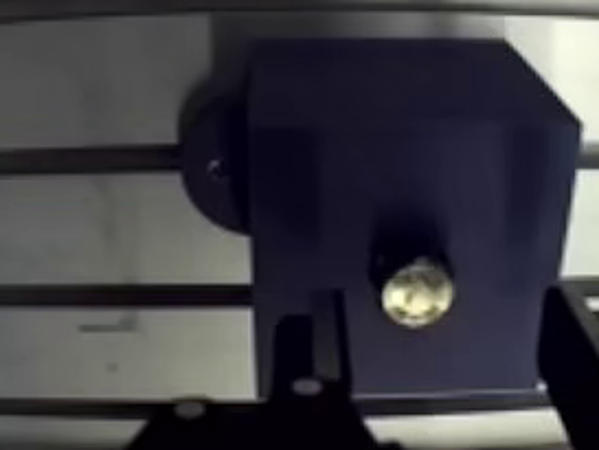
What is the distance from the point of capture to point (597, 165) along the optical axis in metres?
0.264

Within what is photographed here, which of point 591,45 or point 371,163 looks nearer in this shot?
point 371,163

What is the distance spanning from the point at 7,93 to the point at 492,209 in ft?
0.487

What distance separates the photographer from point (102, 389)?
0.297 m

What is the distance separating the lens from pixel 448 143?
0.592 ft

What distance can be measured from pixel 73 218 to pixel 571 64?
0.536 feet

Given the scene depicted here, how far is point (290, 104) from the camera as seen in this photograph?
0.631ft

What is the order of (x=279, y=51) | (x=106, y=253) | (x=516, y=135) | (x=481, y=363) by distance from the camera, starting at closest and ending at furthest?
(x=516, y=135) → (x=481, y=363) → (x=279, y=51) → (x=106, y=253)

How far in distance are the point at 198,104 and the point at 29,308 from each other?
96mm

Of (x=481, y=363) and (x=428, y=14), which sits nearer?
(x=481, y=363)

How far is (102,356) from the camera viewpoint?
0.291 meters

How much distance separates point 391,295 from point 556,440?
16.7 cm

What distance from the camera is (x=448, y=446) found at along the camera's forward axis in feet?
1.035

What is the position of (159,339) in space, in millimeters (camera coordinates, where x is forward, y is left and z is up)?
(287, 48, -39)

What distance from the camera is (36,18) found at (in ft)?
0.778

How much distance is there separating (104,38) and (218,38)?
3.4 centimetres

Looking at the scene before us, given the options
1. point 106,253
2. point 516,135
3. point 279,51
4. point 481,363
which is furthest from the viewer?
point 106,253

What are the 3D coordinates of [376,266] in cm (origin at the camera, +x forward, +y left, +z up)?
(19.0, -1.7, -0.9)

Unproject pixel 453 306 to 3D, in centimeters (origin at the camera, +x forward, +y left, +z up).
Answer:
(19.8, -3.7, -1.9)

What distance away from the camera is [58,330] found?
0.285 metres

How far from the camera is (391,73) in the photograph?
0.211 m

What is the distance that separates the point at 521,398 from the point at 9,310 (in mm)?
190
